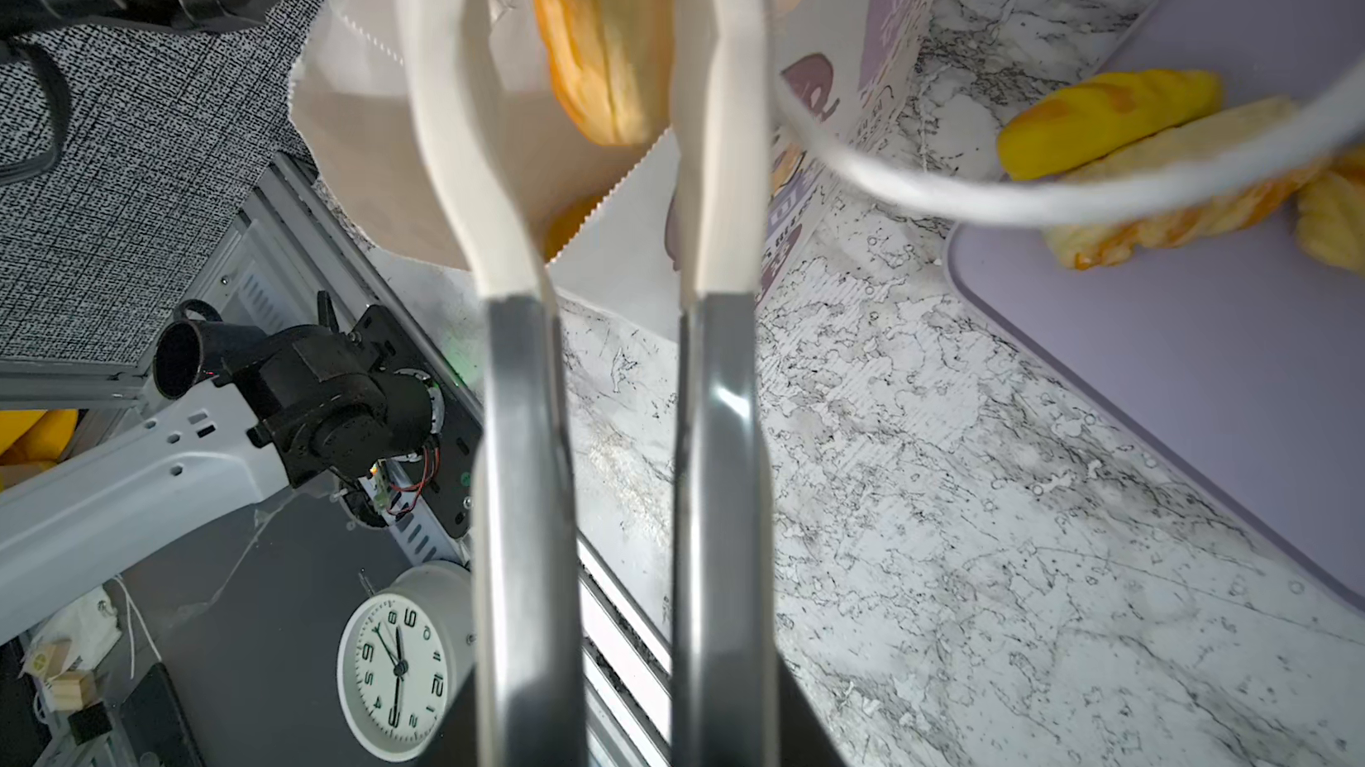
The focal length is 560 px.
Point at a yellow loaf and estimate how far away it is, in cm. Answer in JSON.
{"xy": [1115, 109], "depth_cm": 27.0}
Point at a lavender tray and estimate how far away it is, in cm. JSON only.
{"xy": [1270, 368], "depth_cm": 28.9}
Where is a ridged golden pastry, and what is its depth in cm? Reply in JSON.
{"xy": [1088, 247], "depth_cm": 28.4}
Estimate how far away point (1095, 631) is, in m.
0.302
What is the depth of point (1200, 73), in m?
0.288
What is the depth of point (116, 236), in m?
0.522
